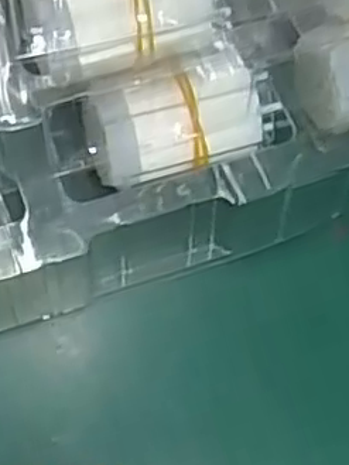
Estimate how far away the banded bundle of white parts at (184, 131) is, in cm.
28.6
